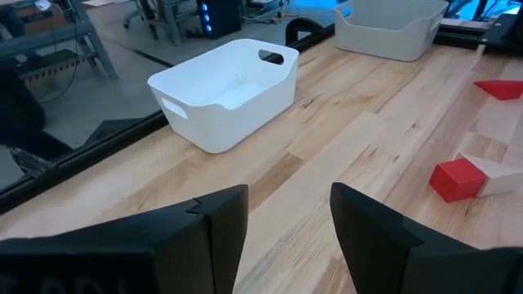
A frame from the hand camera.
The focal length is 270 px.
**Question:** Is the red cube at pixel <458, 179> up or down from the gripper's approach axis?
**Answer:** down

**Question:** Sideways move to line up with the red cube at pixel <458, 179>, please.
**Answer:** 17.8 cm to the right

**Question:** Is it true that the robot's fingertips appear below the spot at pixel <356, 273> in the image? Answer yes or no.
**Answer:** no

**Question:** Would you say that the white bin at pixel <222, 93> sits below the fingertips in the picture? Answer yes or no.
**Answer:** no

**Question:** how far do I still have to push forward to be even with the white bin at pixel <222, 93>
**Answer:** roughly 39.1 cm

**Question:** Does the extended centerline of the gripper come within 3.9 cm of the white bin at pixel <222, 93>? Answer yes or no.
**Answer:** no

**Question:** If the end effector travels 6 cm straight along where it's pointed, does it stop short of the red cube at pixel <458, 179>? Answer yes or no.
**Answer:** yes

